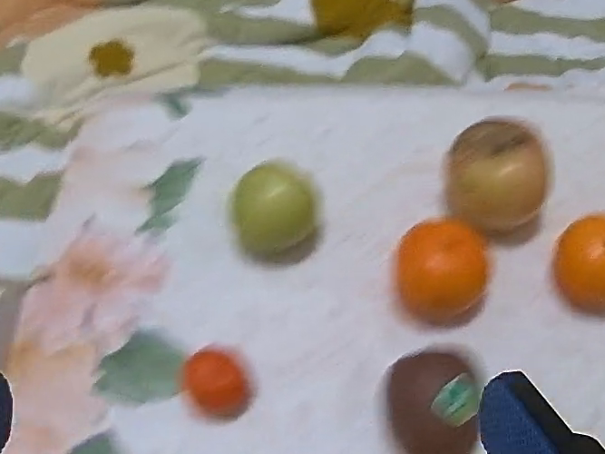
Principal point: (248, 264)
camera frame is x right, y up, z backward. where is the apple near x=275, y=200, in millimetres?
(16, 8, -323)
